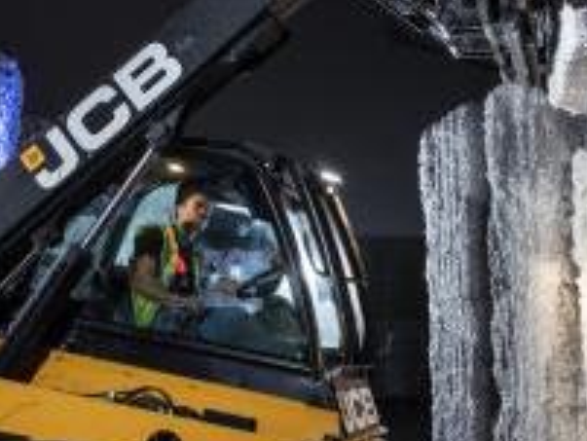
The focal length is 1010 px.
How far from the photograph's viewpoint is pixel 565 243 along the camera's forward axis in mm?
5537

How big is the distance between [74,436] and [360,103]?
988 centimetres

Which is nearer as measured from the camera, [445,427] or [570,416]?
[570,416]

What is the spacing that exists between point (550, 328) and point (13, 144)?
230 inches

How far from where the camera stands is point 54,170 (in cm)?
471

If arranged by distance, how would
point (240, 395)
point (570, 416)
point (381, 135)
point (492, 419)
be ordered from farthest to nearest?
point (381, 135), point (492, 419), point (570, 416), point (240, 395)

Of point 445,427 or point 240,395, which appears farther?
point 445,427

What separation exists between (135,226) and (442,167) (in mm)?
2753

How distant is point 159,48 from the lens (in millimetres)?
4779

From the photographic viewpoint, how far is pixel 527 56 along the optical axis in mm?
4284

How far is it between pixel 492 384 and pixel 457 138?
1.70 meters

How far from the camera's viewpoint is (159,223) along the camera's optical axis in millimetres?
4880

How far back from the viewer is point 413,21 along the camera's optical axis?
17.2 ft

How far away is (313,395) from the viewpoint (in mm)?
4308

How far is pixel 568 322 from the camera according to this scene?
5.51 metres

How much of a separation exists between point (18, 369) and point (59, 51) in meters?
10.3

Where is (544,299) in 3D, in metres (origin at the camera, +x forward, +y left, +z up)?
(5.58, -1.43, -0.45)

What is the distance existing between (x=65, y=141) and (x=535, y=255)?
8.53ft

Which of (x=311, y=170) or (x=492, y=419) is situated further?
(x=492, y=419)

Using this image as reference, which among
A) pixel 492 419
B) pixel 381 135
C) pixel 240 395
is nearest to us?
pixel 240 395

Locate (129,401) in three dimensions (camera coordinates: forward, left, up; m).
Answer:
(4.36, 0.65, -0.75)

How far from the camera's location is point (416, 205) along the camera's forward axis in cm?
1356

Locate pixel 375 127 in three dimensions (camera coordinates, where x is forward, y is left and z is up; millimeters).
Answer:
(13714, -1149, 1261)
